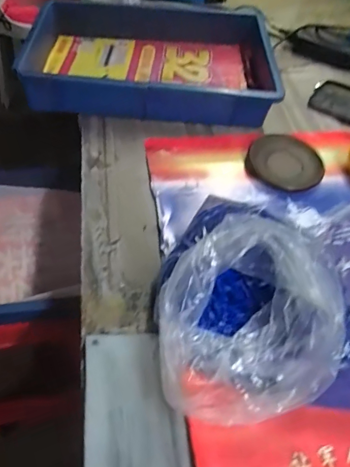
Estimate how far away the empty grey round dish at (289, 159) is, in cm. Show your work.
Edges: (244, 163), (324, 163)
Real size ~ 12.2 cm
Size in pixels = 324 - 244 = 80 px
Focal length ~ 400 px
Depth = focal length * real size / size in pixels = 400 * 12.2 / 80 = 61.0 cm
